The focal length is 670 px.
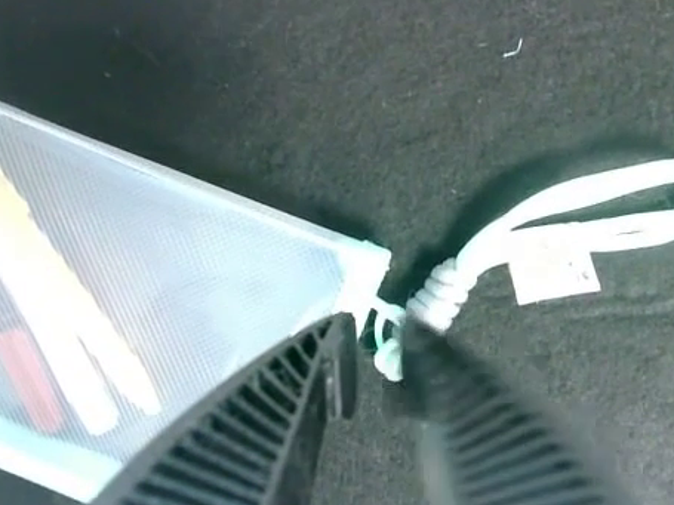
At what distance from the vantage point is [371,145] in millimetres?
257

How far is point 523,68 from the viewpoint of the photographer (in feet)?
0.82

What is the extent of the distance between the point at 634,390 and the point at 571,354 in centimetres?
2.8

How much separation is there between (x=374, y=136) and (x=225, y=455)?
0.582 feet

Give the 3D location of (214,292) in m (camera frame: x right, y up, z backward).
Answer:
(-0.046, -0.015, -0.259)

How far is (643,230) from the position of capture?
9.53 inches

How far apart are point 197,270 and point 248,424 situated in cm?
16.0

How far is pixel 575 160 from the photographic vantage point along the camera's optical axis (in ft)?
0.82

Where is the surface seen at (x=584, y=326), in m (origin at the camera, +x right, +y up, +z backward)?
(0.095, -0.029, -0.250)

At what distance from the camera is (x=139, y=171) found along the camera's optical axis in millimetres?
260

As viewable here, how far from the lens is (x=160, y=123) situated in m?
0.26

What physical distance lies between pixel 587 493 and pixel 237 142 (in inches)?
7.87

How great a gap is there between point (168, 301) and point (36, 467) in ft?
0.26

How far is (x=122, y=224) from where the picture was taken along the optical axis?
26.1 centimetres

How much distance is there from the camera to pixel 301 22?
25.7 cm

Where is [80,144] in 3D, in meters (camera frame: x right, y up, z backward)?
(-0.096, 0.041, -0.262)

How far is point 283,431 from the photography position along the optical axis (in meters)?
0.10

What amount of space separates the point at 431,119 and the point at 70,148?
0.451 feet
